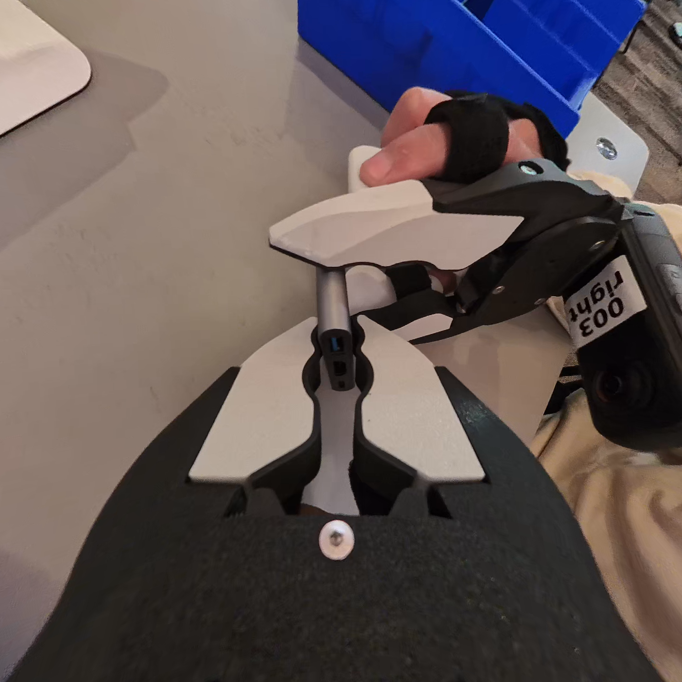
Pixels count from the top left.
**Question:** Looking at this photo, what's the depth of pixel (x=537, y=402) (inches)?
**Answer:** The distance from the camera to pixel (x=537, y=402) is 10.8 inches.

**Question:** quick check: pixel (x=138, y=306) or pixel (x=407, y=481) closer to cam?
**Answer:** Of pixel (x=138, y=306) and pixel (x=407, y=481), the one in front from the camera's view is pixel (x=407, y=481).

**Question:** Find the real distance, not the image one, between pixel (x=82, y=201) and pixel (x=138, y=306). I need it in inches.
**Answer:** The distance of pixel (x=82, y=201) from pixel (x=138, y=306) is about 3.6 inches.

**Question:** Need the farther of pixel (x=77, y=331) and pixel (x=597, y=675) from the camera.
**Answer:** From the camera's viewpoint, the farther of pixel (x=77, y=331) and pixel (x=597, y=675) is pixel (x=77, y=331).

